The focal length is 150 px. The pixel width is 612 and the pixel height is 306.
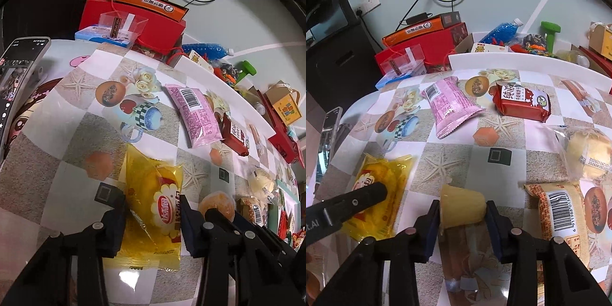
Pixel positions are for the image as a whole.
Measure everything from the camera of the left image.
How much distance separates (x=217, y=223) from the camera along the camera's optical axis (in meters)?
0.130

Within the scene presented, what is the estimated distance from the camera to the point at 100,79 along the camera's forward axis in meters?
0.180

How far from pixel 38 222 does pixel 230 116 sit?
0.359 metres

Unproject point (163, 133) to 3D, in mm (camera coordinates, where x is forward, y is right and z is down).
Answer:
(186, 14, -25)

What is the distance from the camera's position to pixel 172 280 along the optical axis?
0.368 feet

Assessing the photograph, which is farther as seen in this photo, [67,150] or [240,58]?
[240,58]

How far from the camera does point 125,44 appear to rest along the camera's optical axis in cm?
25.3

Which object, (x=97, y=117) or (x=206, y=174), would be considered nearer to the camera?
(x=97, y=117)

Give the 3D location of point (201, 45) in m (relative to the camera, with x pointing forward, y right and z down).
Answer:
(0.402, 0.179, -0.401)

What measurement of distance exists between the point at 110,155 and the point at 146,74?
153 mm

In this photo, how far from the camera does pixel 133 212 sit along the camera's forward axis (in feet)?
0.333

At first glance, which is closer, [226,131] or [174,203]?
[174,203]

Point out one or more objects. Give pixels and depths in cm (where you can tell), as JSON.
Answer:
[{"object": "yellow bread packet", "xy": [152, 207], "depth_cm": 9.8}, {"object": "phone", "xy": [8, 99]}]

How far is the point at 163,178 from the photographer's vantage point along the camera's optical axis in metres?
0.110

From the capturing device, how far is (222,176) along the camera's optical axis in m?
0.204

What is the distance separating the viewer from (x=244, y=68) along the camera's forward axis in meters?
0.436

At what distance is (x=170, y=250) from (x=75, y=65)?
0.887ft

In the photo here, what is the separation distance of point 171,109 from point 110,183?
14.3 cm
